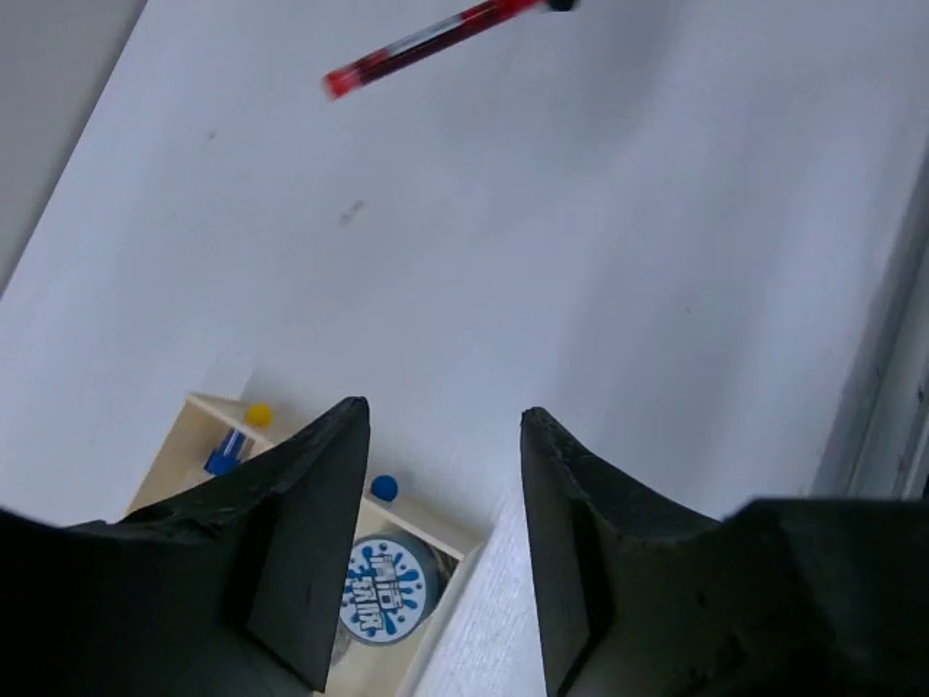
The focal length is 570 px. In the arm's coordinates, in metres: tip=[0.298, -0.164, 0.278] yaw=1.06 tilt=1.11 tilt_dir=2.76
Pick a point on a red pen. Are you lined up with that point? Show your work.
Red pen: pixel (475, 21)
Where the gripper would land, going straight down: (551, 456)
Error right in the picture ≈ -0.003 m
Error up in the picture ≈ 0.167 m
Picture right, in the arm's axes = (cos(yaw), sin(yaw)) = (cos(1.06), sin(1.06)) = (0.489, 0.872)
Picture up, in the arm's axes = (-sin(yaw), cos(yaw)) = (-0.872, 0.489)
Move = error right × picture right + error up × picture up = -0.003 × (0.489, 0.872) + 0.167 × (-0.872, 0.489) = (-0.147, 0.079) m
New position = tip + move = (0.298, -0.164) + (-0.147, 0.079) = (0.151, -0.085) m
Length of the move = √((-0.147)² + 0.079²) = 0.167 m
Lined up (within 0.02 m)? 0.167 ≥ 0.02, so no
